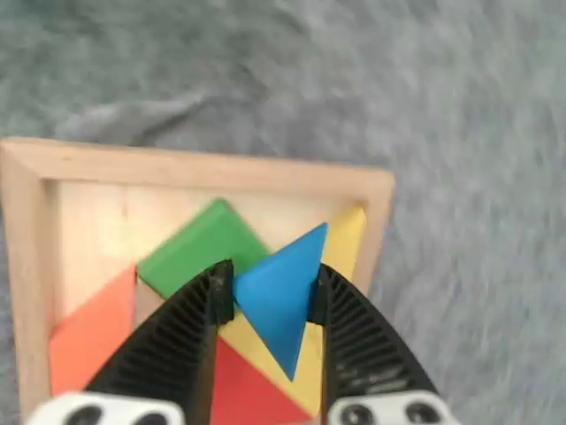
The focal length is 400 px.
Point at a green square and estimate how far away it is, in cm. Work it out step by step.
Pixel: (199, 249)
Edges: (160, 295), (245, 223)
Size in the image = √((245 − 160)² + (295 − 223)²) = 111 px
Actual size ≈ 3.8 cm
Distance from the camera = focal length × actual size / size in the image = 400 × 3.8 / 111 = 13.7 cm
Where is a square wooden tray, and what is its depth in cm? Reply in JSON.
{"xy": [22, 222], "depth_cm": 12.2}
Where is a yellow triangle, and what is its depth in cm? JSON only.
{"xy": [349, 235], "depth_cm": 15.9}
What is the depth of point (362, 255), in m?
0.17
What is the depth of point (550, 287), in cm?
23.2
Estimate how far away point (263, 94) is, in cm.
13.7
